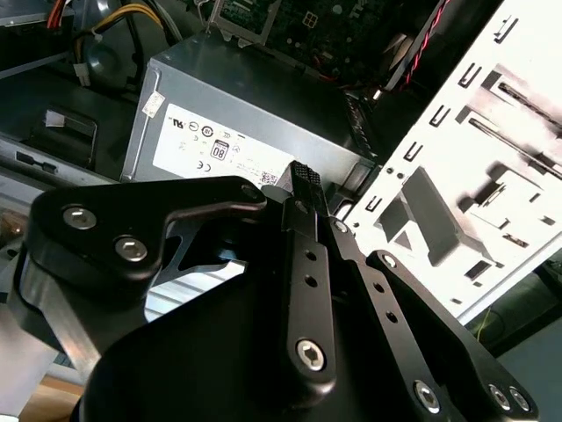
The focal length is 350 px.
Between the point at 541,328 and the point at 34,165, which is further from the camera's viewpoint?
the point at 541,328

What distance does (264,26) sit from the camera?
0.922 ft

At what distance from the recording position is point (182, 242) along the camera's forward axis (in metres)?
0.097

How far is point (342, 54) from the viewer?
303mm

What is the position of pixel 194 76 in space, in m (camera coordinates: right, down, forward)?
(-0.046, -0.071, 0.187)

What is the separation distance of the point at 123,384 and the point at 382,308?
5.9 cm

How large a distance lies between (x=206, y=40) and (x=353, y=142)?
0.138 metres

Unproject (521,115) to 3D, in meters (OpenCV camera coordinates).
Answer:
(0.238, -0.092, 0.340)

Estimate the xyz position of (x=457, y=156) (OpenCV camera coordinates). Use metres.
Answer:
(0.189, -0.055, 0.367)

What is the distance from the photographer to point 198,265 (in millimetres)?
106

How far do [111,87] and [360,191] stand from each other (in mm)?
269

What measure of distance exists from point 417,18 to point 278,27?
0.137 meters

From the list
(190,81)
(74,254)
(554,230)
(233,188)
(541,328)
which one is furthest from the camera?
(541,328)

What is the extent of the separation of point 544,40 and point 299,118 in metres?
0.266

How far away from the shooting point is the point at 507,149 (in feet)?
1.181

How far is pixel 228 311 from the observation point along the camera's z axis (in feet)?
0.246

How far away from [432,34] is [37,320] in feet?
0.628

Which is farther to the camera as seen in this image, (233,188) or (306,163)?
(306,163)

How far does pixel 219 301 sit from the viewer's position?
77 mm

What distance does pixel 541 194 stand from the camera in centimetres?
37.8

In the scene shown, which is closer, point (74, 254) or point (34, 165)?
point (74, 254)

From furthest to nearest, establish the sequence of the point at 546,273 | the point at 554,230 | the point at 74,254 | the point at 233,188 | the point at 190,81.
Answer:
the point at 546,273 > the point at 554,230 > the point at 190,81 > the point at 233,188 > the point at 74,254

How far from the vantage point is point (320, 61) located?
0.308m
